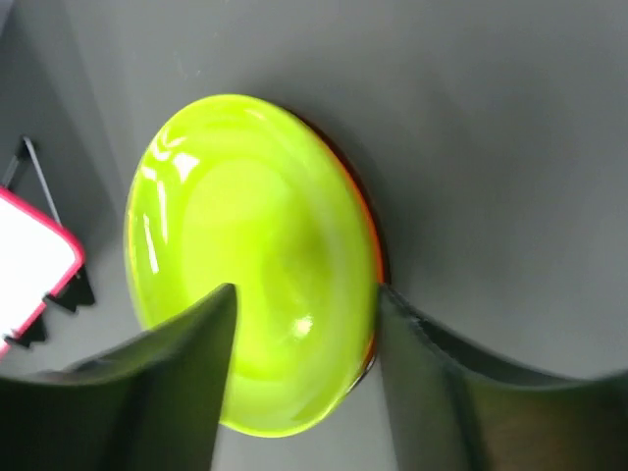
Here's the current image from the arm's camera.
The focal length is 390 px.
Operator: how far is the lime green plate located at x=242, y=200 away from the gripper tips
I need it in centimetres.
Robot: Approximately 5.5 cm.
